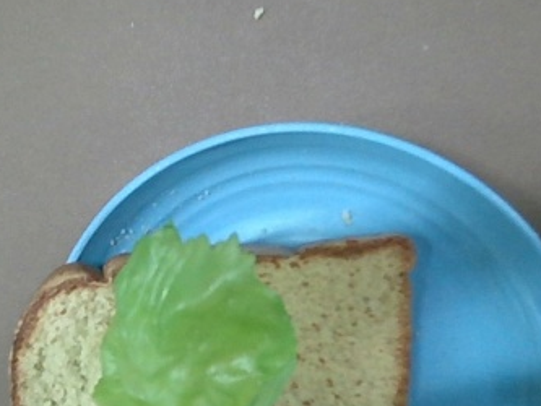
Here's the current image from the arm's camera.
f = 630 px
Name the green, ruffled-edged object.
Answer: a lettuce leaf
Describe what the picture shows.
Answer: A piece of green lettuce lies on brown-crusted bread on a round blue plate, with a few crumbs scattered on the plate and the brownish-grey surface around it.
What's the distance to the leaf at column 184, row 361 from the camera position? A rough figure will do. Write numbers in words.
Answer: Fifteen centimetres.
